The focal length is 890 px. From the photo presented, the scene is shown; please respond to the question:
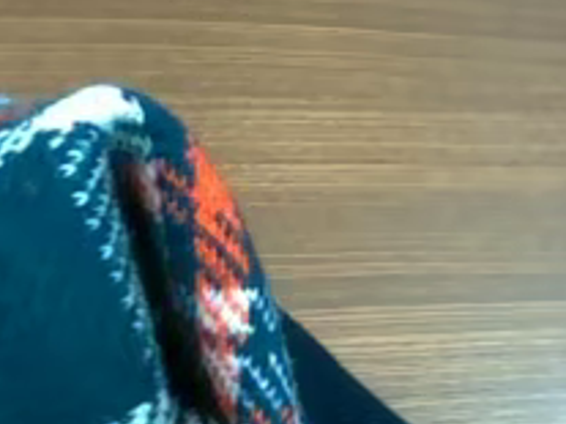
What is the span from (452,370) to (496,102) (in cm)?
13.5

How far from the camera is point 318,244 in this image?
38.2cm

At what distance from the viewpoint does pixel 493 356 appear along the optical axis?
0.388 m

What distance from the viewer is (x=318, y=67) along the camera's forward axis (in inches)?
16.42

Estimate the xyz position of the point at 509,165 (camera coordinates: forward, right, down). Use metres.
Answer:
(0.429, 0.102, -0.020)

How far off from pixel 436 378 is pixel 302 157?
0.361 feet

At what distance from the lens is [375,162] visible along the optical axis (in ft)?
1.336

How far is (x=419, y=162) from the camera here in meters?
0.414

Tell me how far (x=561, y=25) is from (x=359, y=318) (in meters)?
0.196

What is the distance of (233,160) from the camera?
0.385 meters

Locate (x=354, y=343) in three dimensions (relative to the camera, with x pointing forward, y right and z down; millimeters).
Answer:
(370, 28, 55)

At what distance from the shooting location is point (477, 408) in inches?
14.80

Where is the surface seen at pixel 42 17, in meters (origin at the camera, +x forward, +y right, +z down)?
(0.382, -0.104, -0.083)

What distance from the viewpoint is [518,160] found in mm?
432

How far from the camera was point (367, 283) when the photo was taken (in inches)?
15.06
